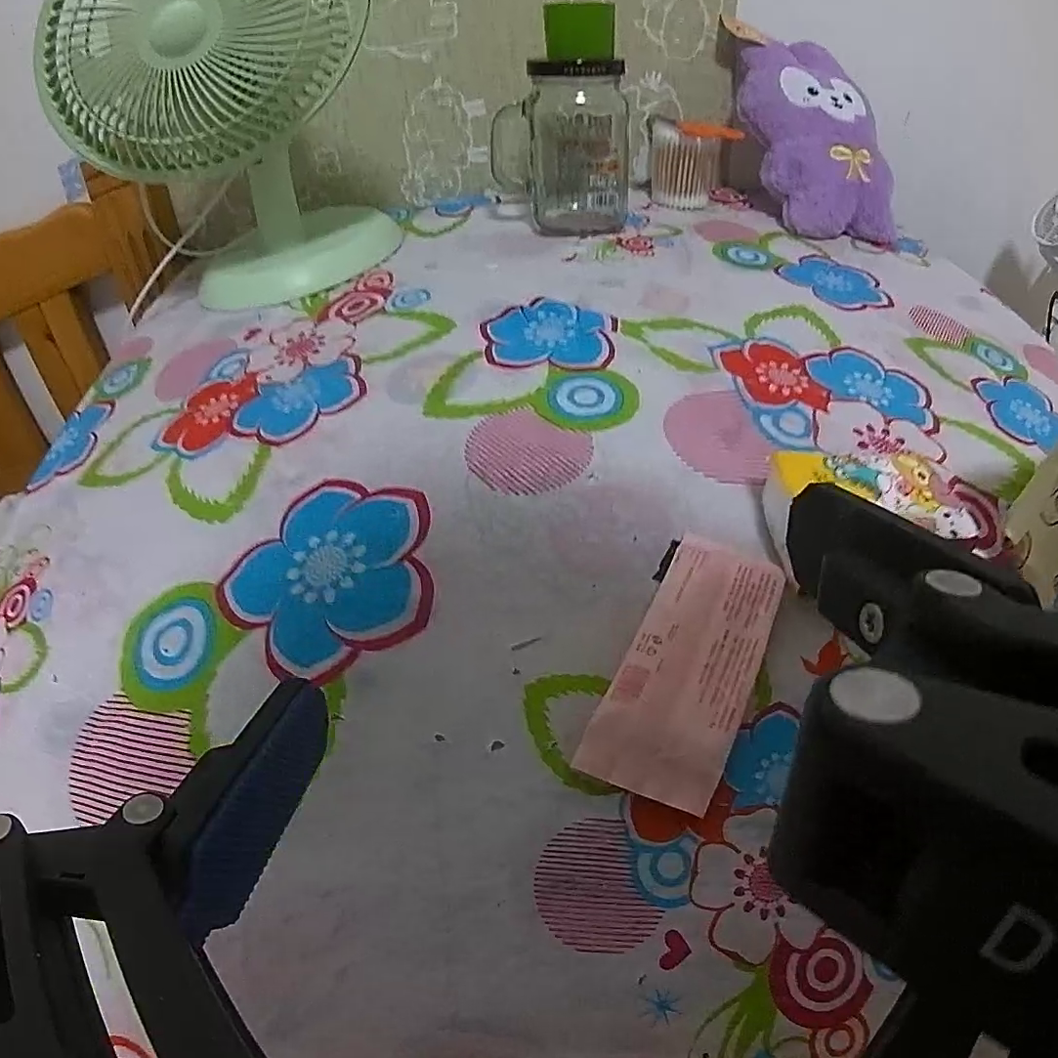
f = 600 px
Measured in 3D, the distance from the green desk fan at pixel x=213, y=59 to the cotton swab jar at pixel x=684, y=163 is fifteen inches.
Looking at the purple plush toy at pixel x=824, y=142 and the yellow cartoon-print pack at pixel x=877, y=484, the one further back is the purple plush toy.
